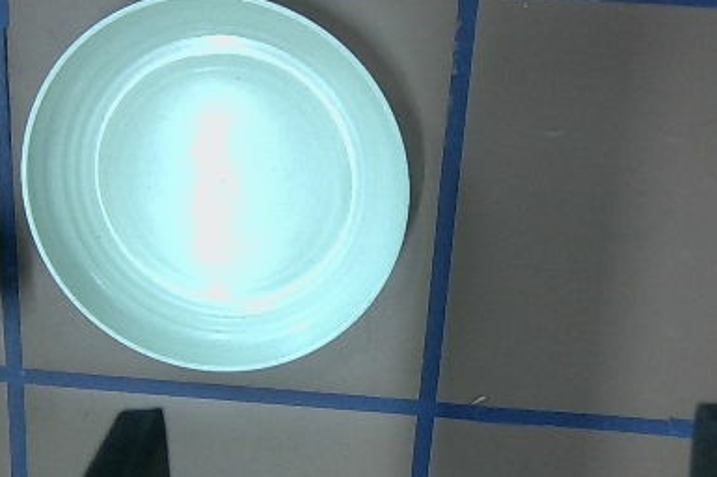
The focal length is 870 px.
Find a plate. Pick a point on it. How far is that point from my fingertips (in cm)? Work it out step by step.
Where the fingertips would meet: pixel (427, 425), depth: about 15.9 cm
Plate: pixel (215, 168), depth: about 45.4 cm
Ahead = object depth - fingertip depth = 45.4 - 15.9 = 29.5 cm
Right of the fingertips: about -8.9 cm
Down from the fingertips: about -6.2 cm
Straight-line distance = sqrt(ahead^2 + right^2 + down^2) = sqrt(29.5^2 + (-8.9)^2 + (-6.2)^2) = 31.4 cm
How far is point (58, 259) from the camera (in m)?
0.451
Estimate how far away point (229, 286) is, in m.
0.470
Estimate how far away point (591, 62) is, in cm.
43.9
